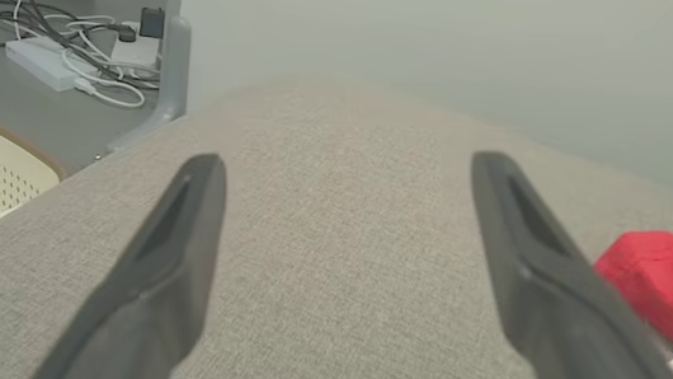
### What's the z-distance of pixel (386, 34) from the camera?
83.9 centimeters

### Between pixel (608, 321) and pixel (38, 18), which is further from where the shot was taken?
pixel (38, 18)

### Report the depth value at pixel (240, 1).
91.0 centimeters

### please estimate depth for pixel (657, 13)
69.3 centimeters

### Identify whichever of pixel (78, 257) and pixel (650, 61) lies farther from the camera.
pixel (650, 61)

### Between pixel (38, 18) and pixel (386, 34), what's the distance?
105.3 centimeters

